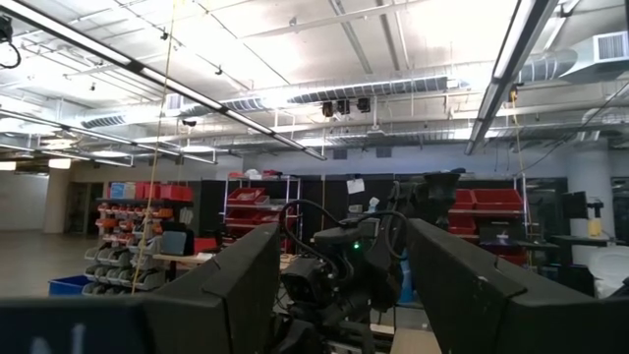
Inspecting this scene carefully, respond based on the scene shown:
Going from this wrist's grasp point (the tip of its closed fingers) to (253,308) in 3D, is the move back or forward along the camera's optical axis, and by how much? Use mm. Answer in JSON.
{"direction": "back", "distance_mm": 35}

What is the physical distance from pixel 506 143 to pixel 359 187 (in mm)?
2419

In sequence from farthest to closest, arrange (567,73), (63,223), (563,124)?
(63,223) → (563,124) → (567,73)

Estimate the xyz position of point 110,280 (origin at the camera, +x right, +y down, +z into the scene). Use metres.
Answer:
(-1.939, 0.945, 2.959)

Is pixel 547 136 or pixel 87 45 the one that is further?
pixel 547 136

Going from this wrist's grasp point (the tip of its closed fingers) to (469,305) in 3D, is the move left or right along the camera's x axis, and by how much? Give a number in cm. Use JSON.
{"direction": "right", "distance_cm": 2.4}

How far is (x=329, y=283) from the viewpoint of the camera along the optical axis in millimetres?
378

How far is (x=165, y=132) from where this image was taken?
216.13 inches

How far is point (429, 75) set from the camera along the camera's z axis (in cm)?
345.4

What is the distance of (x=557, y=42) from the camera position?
3297mm

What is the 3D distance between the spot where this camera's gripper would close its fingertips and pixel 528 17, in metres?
2.851

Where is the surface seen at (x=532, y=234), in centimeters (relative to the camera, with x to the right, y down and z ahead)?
(281.9, 71.4, 413.4)

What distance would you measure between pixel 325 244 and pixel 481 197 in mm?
4956

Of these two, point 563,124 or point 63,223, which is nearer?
point 563,124

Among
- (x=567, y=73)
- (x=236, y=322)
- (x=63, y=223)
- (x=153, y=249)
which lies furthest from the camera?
(x=63, y=223)

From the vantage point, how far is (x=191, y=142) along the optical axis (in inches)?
218.39

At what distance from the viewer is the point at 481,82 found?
339.2cm

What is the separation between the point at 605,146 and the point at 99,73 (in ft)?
22.747

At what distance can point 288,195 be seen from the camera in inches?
216.73

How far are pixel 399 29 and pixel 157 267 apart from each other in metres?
3.227

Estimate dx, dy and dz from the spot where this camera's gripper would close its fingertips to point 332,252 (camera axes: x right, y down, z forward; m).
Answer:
(0.010, 0.074, 0.304)

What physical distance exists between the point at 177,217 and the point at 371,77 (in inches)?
101.13

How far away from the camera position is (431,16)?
290.8 centimetres

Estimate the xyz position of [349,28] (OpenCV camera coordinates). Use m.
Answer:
(0.315, -1.487, 3.102)

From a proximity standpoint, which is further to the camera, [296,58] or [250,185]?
[250,185]

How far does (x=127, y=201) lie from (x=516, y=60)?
3.761 metres

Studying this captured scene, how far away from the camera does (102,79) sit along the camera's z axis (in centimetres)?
408.2
